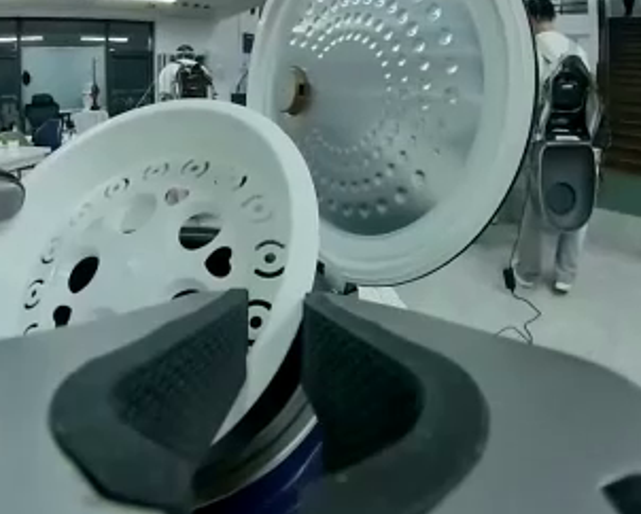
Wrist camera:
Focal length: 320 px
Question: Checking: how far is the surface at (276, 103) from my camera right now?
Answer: 0.27 m

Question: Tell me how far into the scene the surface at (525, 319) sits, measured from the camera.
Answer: 1.67 m

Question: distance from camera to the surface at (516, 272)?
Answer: 2.03 m

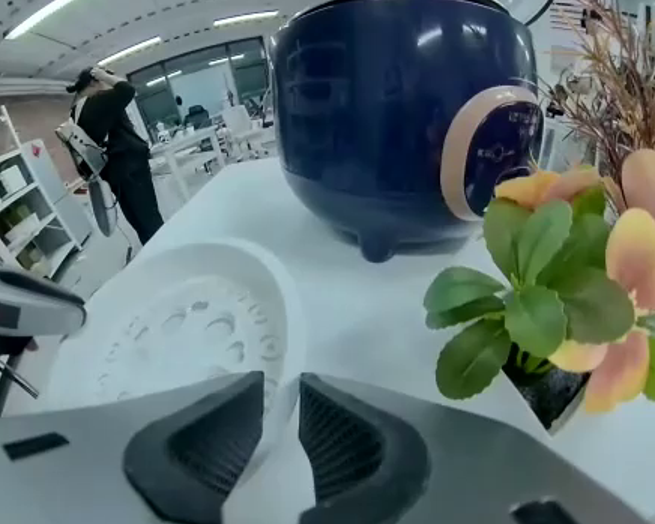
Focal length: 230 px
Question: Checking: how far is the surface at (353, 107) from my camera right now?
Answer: 0.14 m

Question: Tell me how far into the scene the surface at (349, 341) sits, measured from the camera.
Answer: 0.17 m

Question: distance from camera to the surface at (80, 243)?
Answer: 1.80 m

